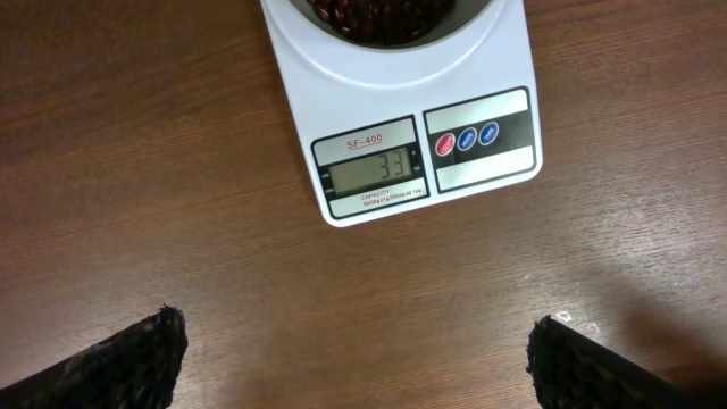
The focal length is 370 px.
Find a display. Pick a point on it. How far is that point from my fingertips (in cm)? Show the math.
Where the fingertips would meet: at (360, 335), depth ~ 9.5 cm
Display: at (382, 168), depth ~ 24.2 cm
Forward = object depth - fingertip depth = 24.2 - 9.5 = 14.7 cm
Right of the fingertips ~ 1.3 cm
Down from the fingertips ~ -5.7 cm
Distance = sqrt(forward**2 + right**2 + down**2) = sqrt(14.7**2 + 1.3**2 + (-5.7)**2) = 15.8 cm
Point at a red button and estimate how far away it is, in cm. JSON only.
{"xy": [445, 143], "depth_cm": 23.9}
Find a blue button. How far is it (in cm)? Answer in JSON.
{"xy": [491, 130], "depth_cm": 23.8}
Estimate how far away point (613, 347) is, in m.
0.291
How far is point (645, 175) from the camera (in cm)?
26.5
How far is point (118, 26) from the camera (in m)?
0.241
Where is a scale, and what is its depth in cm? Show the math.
Location: (417, 117)
Opposite edges: (293, 116), (530, 56)
Size in pixels = sqrt((530 - 293)**2 + (116 - 56)**2) = 244 px
Real size ~ 15.2 cm
Depth = focal length * real size / size in pixels = 370 * 15.2 / 244 = 23.0 cm
